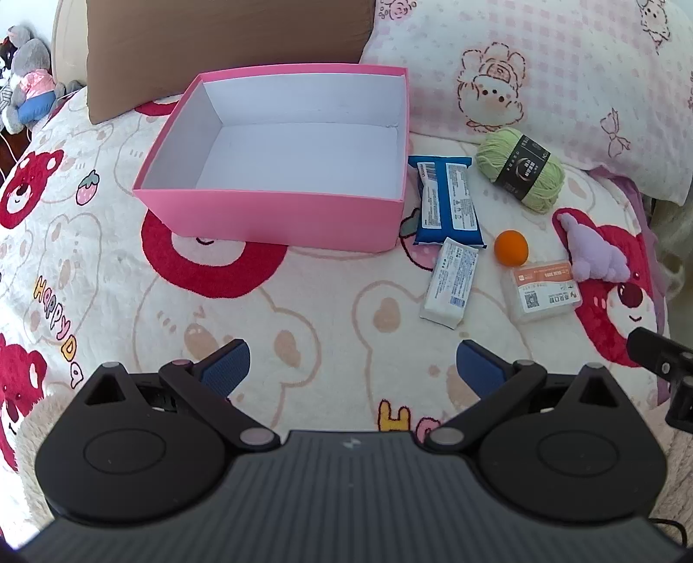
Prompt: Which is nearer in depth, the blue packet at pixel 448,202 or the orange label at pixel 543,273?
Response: orange label

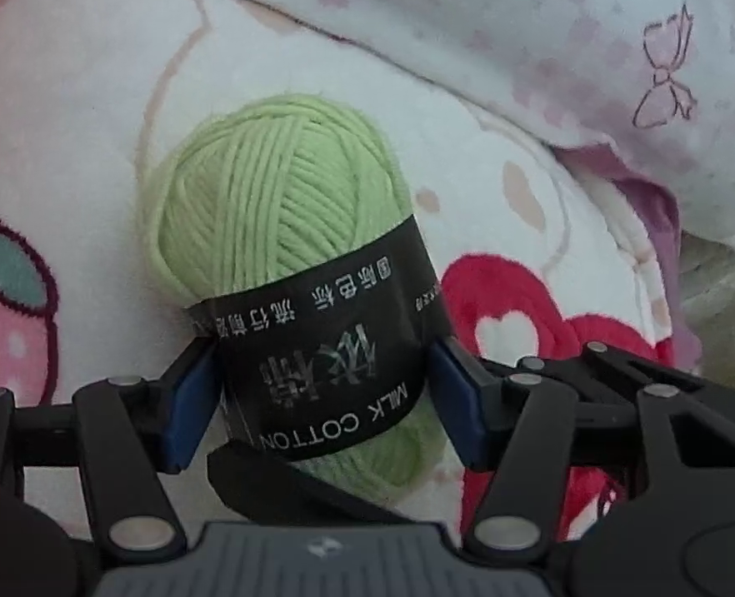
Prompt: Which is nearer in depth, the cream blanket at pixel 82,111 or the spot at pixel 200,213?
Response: spot at pixel 200,213

